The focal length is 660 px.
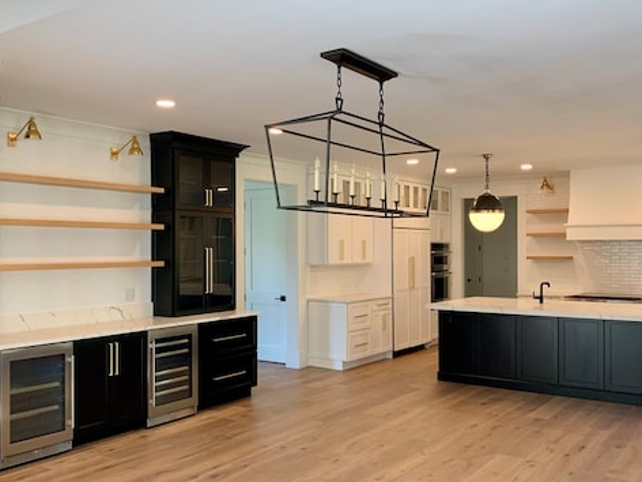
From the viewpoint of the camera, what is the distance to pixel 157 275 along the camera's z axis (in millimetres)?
6009

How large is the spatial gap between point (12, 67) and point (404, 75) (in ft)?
7.51

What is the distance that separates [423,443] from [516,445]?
2.22 feet

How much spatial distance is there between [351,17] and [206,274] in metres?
3.75

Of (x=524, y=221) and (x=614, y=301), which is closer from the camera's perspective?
(x=614, y=301)

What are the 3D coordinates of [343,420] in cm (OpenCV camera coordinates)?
(19, 153, 564)

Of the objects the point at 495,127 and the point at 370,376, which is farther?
the point at 370,376

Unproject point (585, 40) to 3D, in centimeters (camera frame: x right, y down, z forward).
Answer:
(132, -101, 338)

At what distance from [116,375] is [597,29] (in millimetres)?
3964

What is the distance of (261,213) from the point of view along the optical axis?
328 inches

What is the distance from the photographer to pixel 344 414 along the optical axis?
583cm

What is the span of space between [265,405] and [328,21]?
4059 millimetres

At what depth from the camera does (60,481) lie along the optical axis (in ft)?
13.4

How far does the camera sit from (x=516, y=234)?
1100cm

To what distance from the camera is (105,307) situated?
18.5 ft

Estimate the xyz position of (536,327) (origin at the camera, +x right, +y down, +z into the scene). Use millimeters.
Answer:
(2162, 870, 6734)

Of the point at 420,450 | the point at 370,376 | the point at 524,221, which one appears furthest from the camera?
the point at 524,221

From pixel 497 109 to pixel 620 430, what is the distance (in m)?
2.76

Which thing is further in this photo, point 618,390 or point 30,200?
point 618,390

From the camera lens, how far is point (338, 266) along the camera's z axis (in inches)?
340

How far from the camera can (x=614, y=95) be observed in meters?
4.63

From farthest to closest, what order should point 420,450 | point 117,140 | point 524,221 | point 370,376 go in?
point 524,221
point 370,376
point 117,140
point 420,450

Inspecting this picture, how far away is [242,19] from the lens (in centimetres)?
300
